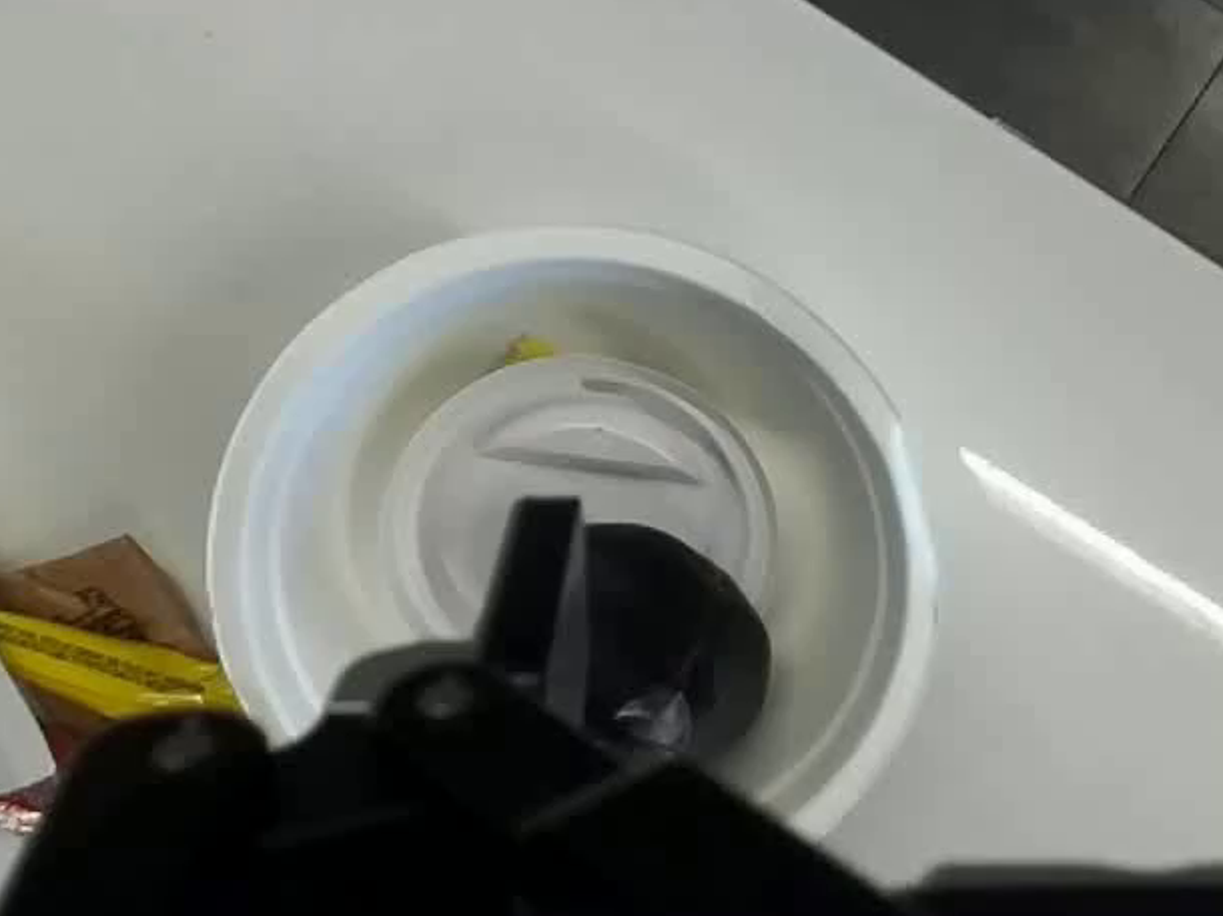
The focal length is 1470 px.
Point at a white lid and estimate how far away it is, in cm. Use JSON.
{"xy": [586, 427], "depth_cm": 34.3}
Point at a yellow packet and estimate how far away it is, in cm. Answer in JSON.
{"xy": [123, 678], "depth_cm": 35.0}
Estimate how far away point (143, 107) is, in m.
0.34
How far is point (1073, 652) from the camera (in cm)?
36.7
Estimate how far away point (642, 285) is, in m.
0.31
